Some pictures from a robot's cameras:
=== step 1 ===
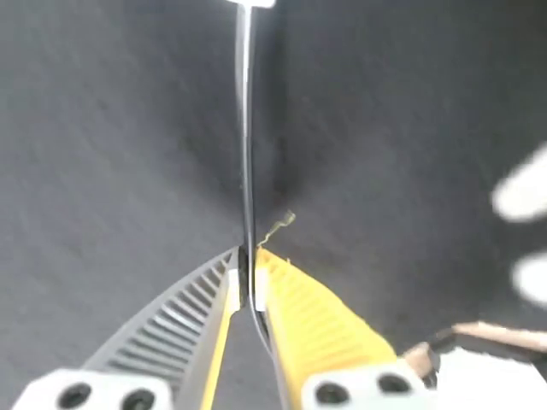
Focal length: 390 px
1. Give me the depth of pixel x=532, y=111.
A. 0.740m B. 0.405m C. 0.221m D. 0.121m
D
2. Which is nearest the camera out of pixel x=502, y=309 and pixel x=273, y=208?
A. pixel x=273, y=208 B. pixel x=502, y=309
A
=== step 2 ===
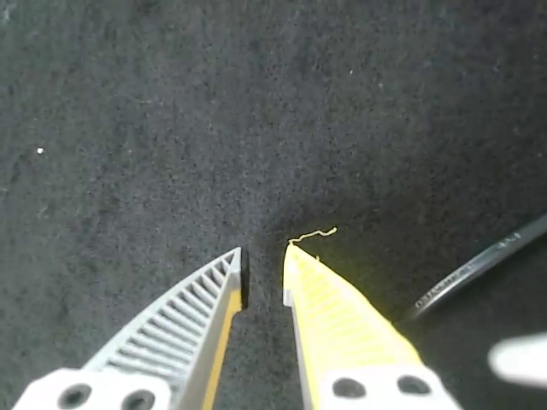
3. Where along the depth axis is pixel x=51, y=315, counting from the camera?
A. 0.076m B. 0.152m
B
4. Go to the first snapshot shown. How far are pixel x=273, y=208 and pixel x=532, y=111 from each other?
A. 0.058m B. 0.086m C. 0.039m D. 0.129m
B
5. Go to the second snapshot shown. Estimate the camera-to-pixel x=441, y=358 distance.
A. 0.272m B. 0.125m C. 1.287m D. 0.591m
B
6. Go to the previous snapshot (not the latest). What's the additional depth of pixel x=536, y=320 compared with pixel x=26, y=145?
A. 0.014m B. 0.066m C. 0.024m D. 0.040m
B
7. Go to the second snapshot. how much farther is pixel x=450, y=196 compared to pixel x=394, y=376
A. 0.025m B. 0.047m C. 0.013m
B
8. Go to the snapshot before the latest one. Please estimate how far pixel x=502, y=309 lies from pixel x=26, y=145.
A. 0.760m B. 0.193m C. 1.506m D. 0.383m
B
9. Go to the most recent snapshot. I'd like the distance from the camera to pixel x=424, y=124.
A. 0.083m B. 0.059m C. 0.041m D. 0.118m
D
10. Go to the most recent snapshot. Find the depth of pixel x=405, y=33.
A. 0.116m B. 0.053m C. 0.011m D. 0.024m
A
